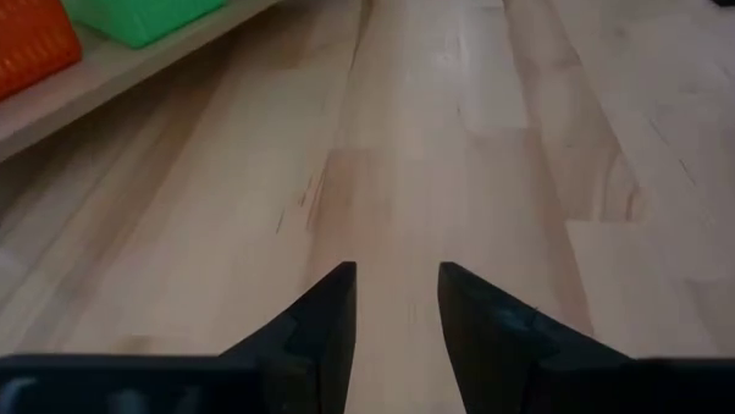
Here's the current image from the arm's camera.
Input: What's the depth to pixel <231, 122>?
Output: Roughly 30.3 centimetres
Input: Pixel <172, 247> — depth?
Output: Roughly 22.8 centimetres
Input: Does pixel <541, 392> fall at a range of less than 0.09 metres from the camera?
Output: Yes
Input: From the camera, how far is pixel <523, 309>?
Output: Roughly 7.6 centimetres
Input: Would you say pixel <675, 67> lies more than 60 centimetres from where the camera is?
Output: No
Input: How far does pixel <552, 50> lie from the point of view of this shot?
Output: Roughly 32.9 centimetres
